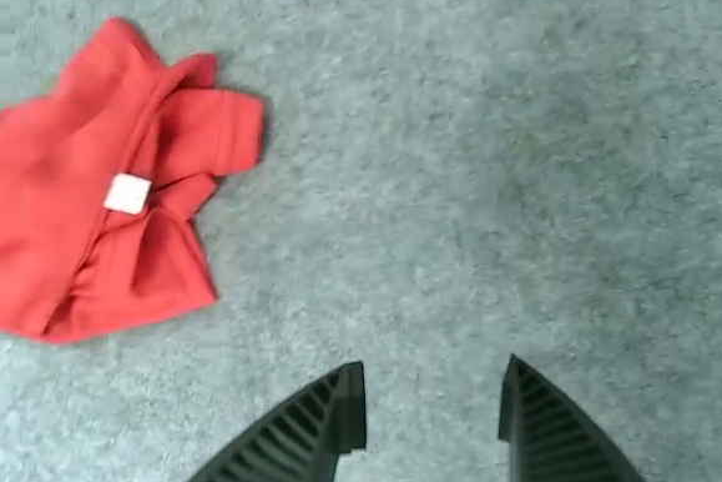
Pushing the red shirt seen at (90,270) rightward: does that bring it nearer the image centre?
yes
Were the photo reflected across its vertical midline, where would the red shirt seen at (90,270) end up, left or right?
right
